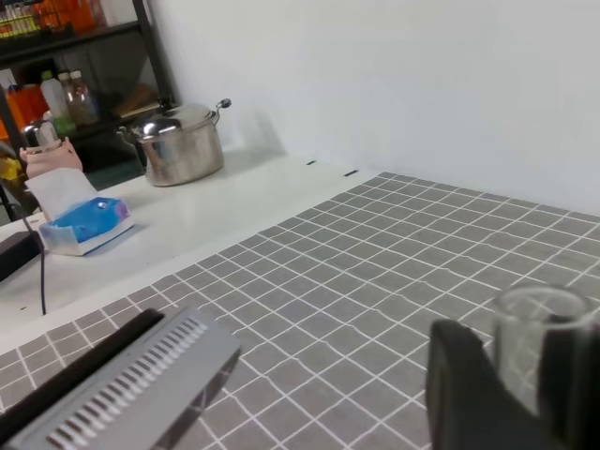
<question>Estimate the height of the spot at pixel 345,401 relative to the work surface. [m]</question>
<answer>Roughly 0.000 m</answer>
